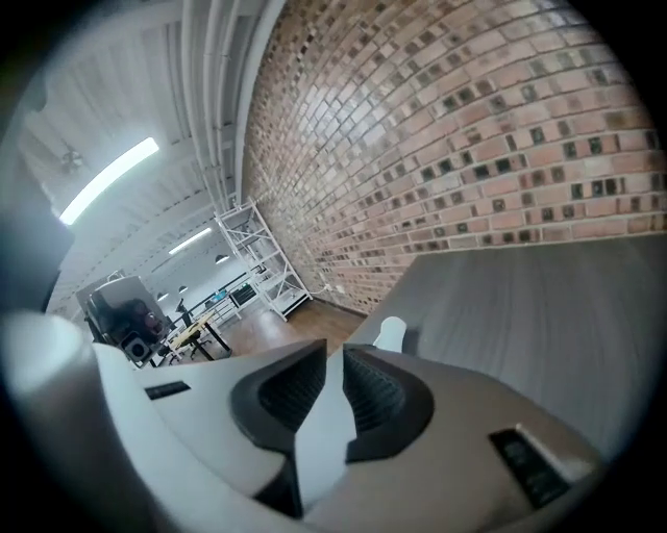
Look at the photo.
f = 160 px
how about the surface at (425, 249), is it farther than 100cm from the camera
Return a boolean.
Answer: false
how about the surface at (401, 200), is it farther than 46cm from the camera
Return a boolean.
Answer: true
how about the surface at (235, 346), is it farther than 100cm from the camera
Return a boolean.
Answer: true
